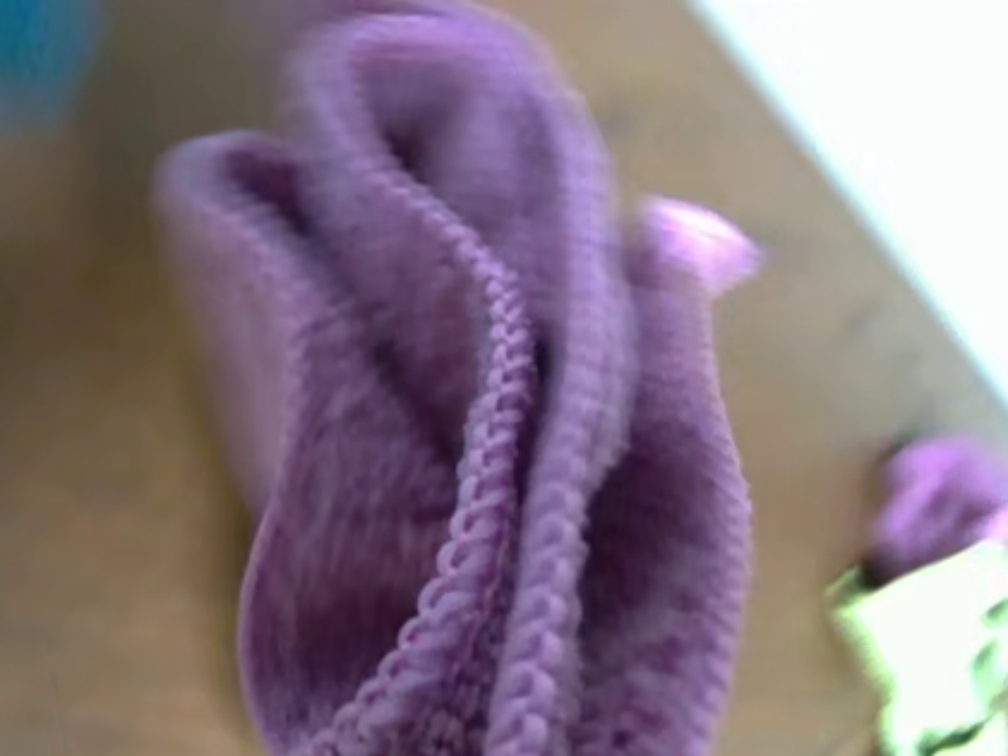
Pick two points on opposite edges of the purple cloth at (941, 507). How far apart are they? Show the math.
True span ≈ 7.4 cm
Edge pixels: (921, 440), (955, 552)
Span in pixels = √((955 - 921)² + (552 - 440)²) = 117 px
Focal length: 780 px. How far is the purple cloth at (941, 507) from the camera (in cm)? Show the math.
Depth = focal length · true span / span in pixels = 780 · 7.4 / 117 = 49.3 cm
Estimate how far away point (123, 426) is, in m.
0.175
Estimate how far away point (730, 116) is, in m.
0.362
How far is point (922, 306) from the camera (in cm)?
55.9
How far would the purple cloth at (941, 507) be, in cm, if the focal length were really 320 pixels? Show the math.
Depth = focal length · true span / span in pixels = 320 · 7.4 / 117 = 20.2 cm
